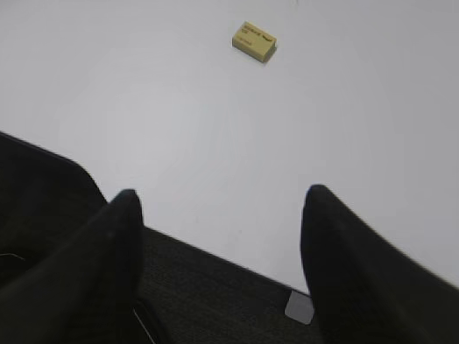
<question>Confirm or deny: the eraser seen at 255,39 is wider than 48 mm. True or false?</question>
<answer>false</answer>
<question>Measure how far the white desk seen at 368,111 and the eraser seen at 255,39 are from each other. (Unit: millimeters) Digits only.</question>
<answer>110</answer>
<question>Give the true size of the eraser seen at 255,39 along its longest axis. (Unit: millimeters) Digits only.</question>
<answer>38</answer>
